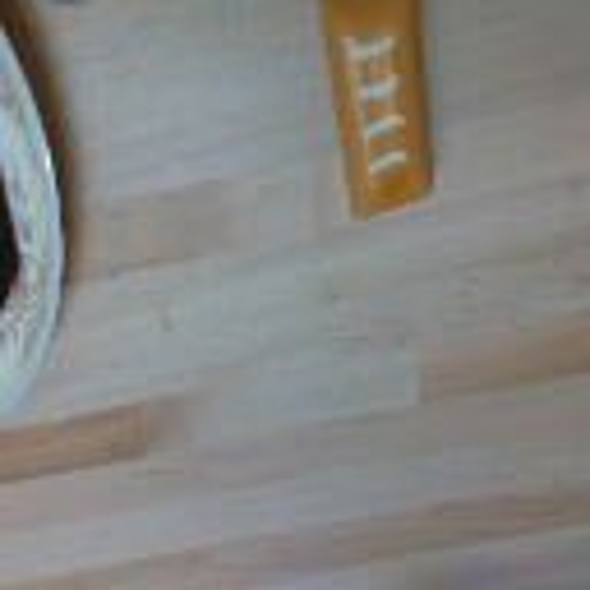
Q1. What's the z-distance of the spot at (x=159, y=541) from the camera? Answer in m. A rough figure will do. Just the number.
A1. 0.45

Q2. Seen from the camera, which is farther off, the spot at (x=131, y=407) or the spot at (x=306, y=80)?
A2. spot at (x=131, y=407)

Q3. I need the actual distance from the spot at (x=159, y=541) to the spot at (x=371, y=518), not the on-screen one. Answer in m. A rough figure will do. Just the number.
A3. 0.17

